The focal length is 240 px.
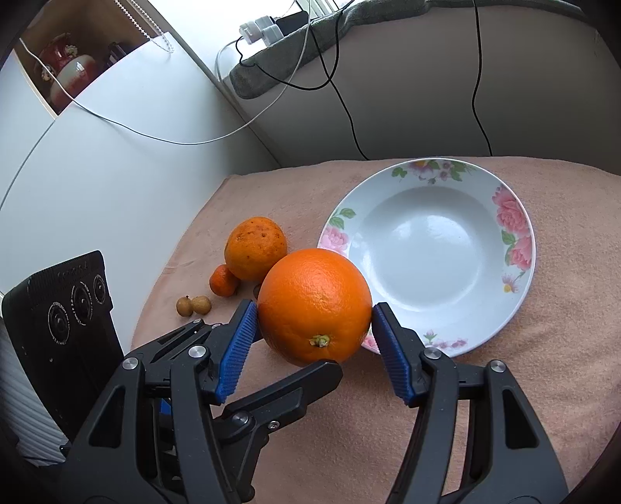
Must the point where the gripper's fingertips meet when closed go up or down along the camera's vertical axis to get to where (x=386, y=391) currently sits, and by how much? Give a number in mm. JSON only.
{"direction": "down", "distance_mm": 68}

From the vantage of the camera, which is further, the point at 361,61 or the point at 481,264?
the point at 361,61

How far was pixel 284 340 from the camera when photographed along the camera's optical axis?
102mm

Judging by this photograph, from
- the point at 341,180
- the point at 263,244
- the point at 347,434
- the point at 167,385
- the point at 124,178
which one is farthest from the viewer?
the point at 124,178

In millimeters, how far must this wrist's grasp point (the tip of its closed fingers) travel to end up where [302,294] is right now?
31

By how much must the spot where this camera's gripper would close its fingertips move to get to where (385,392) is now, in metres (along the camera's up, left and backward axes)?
(-0.069, -0.051, -0.012)

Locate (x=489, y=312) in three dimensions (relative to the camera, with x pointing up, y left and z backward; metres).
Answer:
(-0.043, -0.112, -0.117)

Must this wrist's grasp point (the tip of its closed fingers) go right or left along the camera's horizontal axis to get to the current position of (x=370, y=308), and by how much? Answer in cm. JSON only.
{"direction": "right", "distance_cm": 2.8}

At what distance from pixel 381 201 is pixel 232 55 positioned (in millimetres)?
527

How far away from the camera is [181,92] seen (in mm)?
373

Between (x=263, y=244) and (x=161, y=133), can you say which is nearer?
(x=263, y=244)

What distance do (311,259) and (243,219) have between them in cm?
27.5

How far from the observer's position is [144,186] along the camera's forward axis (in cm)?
35.9

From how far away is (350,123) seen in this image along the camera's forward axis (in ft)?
1.31

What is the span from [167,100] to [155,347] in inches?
18.47

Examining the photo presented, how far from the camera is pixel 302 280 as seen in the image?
4.23 inches

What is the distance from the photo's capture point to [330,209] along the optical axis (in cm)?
27.8

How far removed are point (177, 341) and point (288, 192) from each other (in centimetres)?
25.6

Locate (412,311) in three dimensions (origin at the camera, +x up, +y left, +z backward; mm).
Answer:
(-49, -75, -162)

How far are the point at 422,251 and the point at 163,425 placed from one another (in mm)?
213

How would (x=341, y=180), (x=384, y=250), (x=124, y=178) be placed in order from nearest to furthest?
(x=384, y=250) < (x=341, y=180) < (x=124, y=178)

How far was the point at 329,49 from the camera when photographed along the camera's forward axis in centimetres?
28.3

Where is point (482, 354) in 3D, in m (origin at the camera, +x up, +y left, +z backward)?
(-0.075, -0.116, -0.120)

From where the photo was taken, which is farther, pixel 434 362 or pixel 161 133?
pixel 161 133

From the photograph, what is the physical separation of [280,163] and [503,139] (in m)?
0.53

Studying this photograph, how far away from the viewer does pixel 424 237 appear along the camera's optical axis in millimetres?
192

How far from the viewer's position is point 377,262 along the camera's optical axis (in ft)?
0.67
